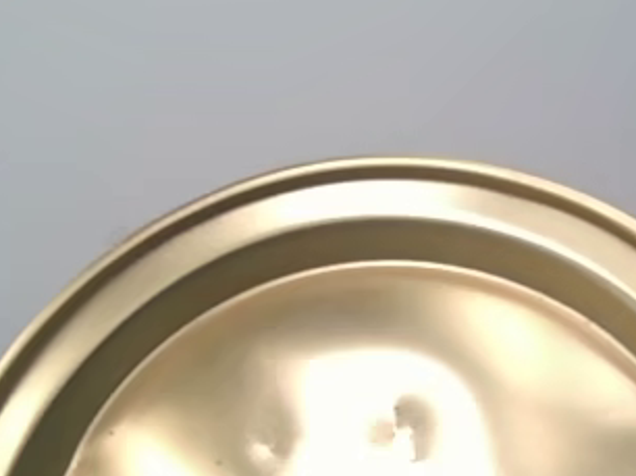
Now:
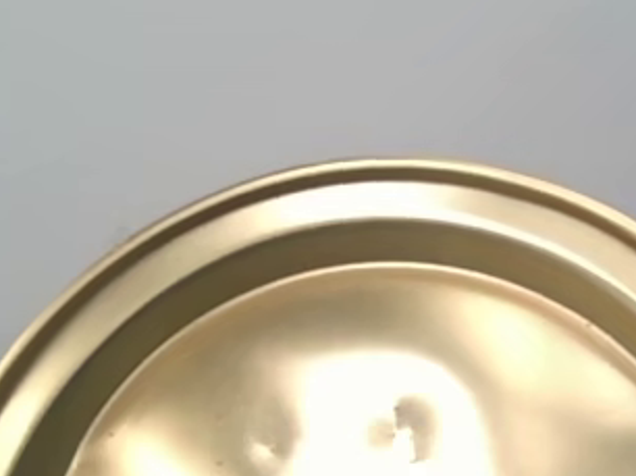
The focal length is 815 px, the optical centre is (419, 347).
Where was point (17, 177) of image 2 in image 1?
[17, 177]
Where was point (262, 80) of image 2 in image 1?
[261, 79]
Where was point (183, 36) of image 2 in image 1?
[182, 36]
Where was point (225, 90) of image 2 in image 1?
[223, 90]
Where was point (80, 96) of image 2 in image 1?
[78, 96]
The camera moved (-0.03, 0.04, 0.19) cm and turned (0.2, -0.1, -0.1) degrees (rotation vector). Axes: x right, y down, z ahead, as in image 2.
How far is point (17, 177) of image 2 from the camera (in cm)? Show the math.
Same point in image 1: (17, 177)
Lens distortion: small
With the camera's turn undone = (17, 177) rotated by (-0.2, 0.1, 0.1) degrees = (19, 179)
Disparity in x = 19 - 17 = 2 px, too small to triangulate
Depth ~ 39.5 cm
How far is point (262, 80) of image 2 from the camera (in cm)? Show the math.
Same point in image 1: (261, 79)
Lens distortion: small
With the camera's turn undone = (261, 79) rotated by (-0.2, 0.1, 0.1) degrees = (263, 82)
Disparity in y = 82 - 80 = 2 px, too small to triangulate
Depth ~ 40.4 cm
